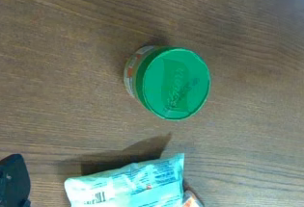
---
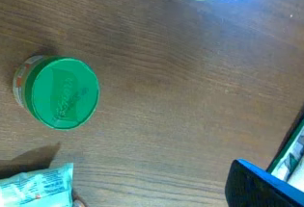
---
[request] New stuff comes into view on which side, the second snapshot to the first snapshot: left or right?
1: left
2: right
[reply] 1
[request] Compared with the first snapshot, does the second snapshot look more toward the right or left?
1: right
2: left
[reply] 1
